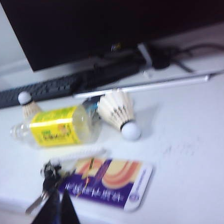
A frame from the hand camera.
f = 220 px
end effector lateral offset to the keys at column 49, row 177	Left: 4 centimetres
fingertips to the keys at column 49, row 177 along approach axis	14 centimetres
